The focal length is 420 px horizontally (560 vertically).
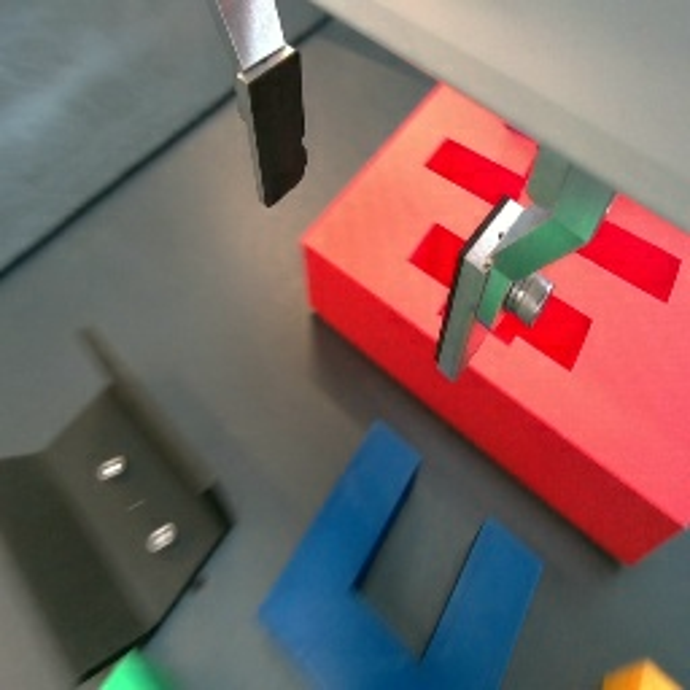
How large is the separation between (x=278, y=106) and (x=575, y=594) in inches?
9.20

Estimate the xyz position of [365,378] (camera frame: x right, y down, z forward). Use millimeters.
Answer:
(19, 18, 288)

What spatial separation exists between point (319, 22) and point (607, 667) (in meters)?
0.55

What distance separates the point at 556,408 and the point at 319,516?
12.8 cm

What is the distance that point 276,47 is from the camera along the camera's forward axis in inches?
5.73

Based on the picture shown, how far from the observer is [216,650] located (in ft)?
0.71

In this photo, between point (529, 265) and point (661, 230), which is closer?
point (529, 265)

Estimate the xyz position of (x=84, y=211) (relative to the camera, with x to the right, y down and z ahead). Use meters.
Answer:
(-0.228, -0.090, 0.377)

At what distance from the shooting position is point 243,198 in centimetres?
37.8

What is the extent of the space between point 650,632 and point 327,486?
0.18 meters

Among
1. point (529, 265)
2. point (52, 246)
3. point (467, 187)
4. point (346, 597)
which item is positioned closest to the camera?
point (529, 265)

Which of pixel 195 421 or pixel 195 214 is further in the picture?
pixel 195 214

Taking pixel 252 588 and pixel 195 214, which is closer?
pixel 252 588

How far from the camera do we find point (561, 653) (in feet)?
0.69

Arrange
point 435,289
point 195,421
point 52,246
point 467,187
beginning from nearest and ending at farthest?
1. point 435,289
2. point 195,421
3. point 467,187
4. point 52,246

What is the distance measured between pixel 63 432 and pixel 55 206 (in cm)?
17.4

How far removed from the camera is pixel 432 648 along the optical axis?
188mm

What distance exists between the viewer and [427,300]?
0.813ft

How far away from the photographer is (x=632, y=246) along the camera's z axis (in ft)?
0.89

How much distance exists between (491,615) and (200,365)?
0.706ft

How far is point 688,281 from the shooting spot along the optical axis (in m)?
0.25

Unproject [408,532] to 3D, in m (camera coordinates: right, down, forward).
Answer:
(0.041, 0.081, 0.241)

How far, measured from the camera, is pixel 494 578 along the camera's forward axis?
201mm
